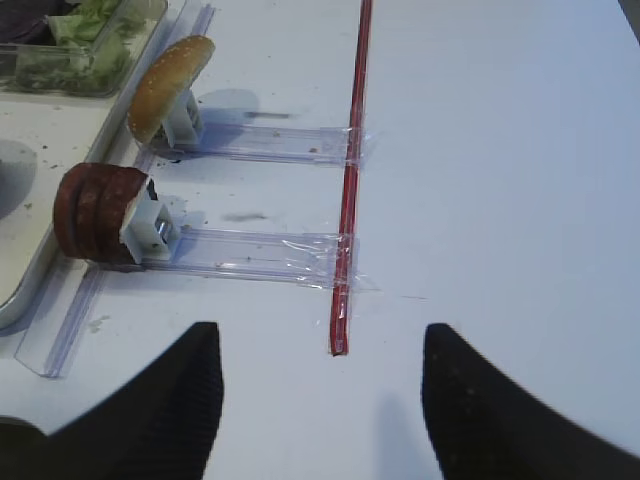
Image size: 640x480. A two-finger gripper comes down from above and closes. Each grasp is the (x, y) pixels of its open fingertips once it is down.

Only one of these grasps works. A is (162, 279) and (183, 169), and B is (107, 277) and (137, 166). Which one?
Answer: B

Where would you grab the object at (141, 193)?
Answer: [[42, 255], [177, 190]]

